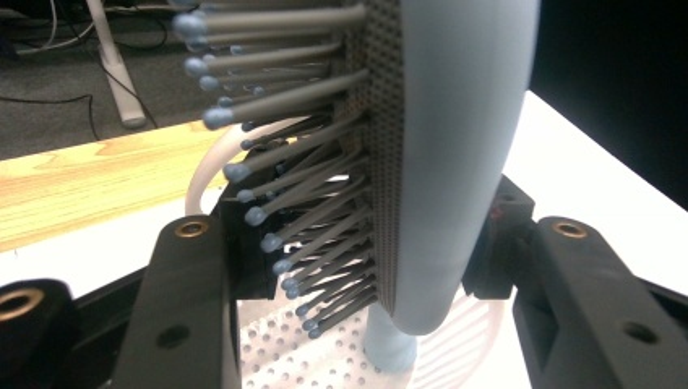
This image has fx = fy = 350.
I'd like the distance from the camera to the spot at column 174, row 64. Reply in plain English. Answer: From where the picture was taken, the spot at column 174, row 64 is about 144.2 centimetres away.
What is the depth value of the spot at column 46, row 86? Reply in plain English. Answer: As far as I can tell, the spot at column 46, row 86 is 121.0 centimetres from the camera.
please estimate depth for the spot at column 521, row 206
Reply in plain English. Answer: The z-distance from the camera to the spot at column 521, row 206 is 8.3 centimetres.
